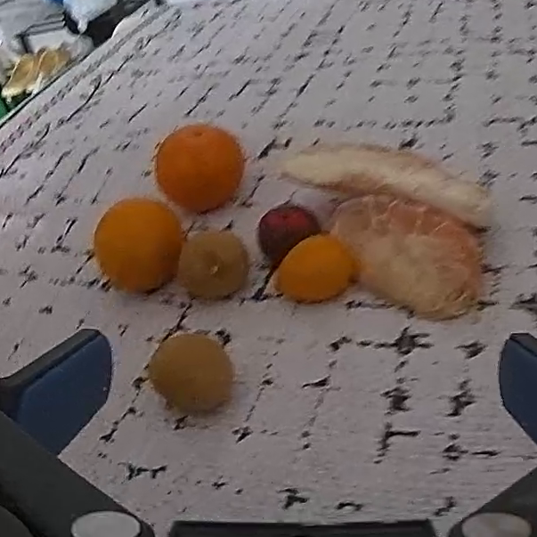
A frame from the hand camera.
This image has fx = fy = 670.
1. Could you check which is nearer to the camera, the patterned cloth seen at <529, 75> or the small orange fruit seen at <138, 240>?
The small orange fruit
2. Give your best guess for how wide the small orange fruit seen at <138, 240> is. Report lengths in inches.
1.4 in
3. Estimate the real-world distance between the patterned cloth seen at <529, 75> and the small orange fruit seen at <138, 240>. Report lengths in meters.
0.222 m
